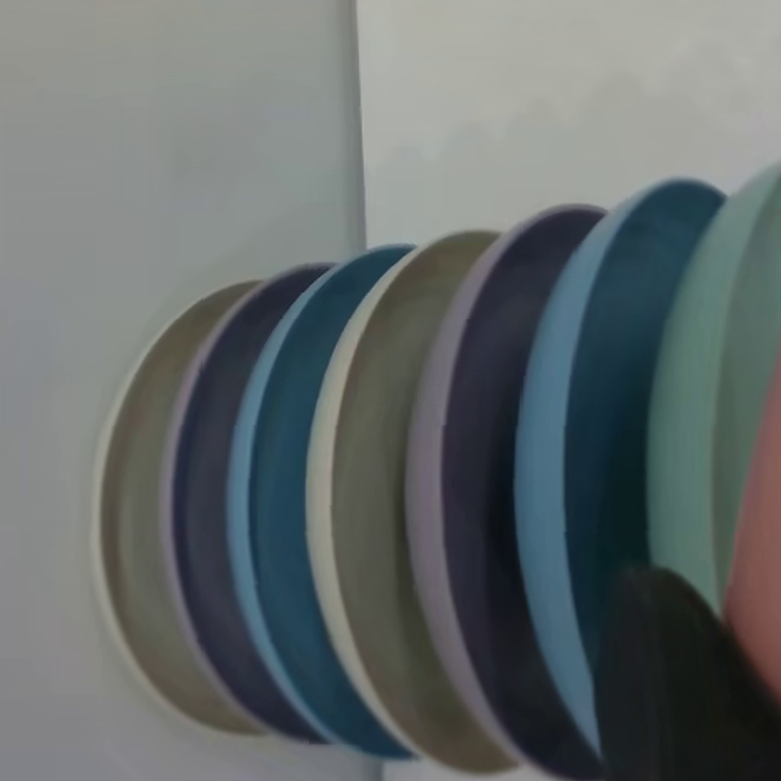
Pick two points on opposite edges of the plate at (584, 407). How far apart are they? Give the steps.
Physical size ≈ 13.5 cm
Opposite edges: (546, 661), (643, 194)
Apparent size = √((643 - 546)² + (661 - 194)²) = 477 px
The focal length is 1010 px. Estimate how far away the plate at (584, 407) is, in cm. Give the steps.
Distance = focal length · physical size / apparent size = 1010 · 13.5 / 477 = 28.6 cm
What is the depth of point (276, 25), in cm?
48.5
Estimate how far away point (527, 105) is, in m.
0.48
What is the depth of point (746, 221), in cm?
25.9
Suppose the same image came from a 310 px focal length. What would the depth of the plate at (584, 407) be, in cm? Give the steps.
Distance = focal length · physical size / apparent size = 310 · 13.5 / 477 = 8.8 cm
